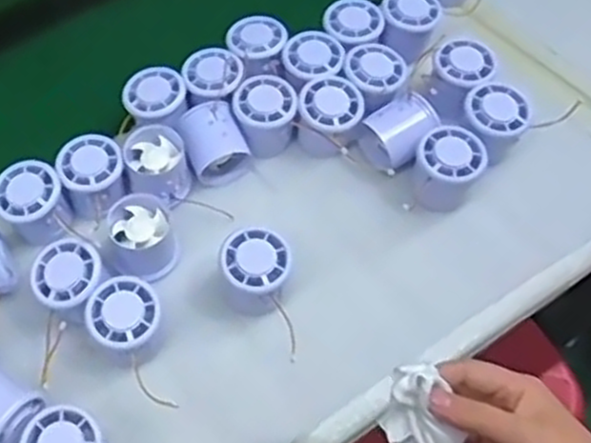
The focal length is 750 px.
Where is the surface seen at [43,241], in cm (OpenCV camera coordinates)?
(-21.9, 1.8, 64.3)

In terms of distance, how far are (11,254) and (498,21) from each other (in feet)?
1.725

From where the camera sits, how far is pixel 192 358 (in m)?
0.606

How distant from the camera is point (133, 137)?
645 mm

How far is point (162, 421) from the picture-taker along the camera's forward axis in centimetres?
58.3

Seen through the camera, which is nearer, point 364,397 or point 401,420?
point 401,420

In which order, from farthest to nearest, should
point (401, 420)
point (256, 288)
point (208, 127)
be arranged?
point (208, 127)
point (256, 288)
point (401, 420)

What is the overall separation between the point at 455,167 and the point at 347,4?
19.8cm

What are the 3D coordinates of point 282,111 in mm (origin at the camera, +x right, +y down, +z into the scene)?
(-11, -96, 657)

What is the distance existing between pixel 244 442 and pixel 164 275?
14.6 cm

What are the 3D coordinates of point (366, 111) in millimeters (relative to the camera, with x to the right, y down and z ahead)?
(62, -96, 665)

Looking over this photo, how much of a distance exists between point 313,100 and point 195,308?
0.206m

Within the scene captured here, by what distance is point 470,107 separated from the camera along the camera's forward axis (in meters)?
0.666

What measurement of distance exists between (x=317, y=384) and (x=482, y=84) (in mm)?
297

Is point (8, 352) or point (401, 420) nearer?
point (401, 420)

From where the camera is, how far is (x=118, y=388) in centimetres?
59.0

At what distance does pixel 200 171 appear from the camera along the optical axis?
2.167ft

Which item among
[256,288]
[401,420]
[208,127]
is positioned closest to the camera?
[401,420]

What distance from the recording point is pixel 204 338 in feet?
2.016

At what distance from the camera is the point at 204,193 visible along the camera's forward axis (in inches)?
26.08

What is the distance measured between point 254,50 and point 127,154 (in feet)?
0.517

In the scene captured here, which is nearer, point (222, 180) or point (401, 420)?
point (401, 420)

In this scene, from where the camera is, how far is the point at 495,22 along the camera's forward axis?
2.552 ft
